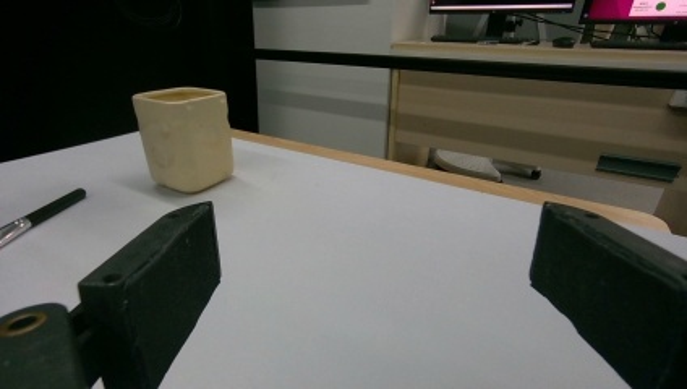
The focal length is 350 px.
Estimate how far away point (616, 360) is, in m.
0.070
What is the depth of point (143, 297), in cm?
6.3
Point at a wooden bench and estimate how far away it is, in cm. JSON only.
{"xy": [525, 89], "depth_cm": 127.2}
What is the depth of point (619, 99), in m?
1.139
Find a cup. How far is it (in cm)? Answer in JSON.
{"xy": [185, 138], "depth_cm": 38.1}
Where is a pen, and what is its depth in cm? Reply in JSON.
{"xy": [41, 216], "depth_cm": 35.2}
